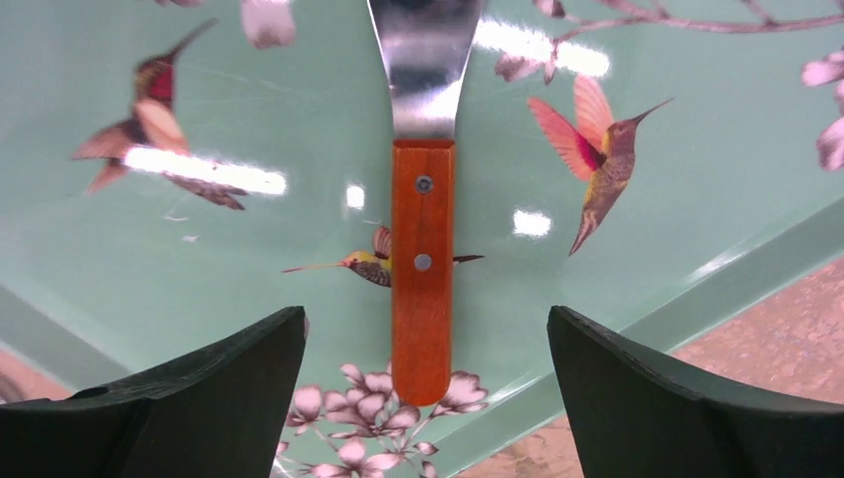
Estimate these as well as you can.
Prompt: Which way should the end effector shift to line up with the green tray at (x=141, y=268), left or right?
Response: left

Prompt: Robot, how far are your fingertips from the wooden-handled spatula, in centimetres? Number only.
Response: 10.2

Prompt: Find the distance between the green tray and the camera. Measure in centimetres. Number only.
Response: 18.5

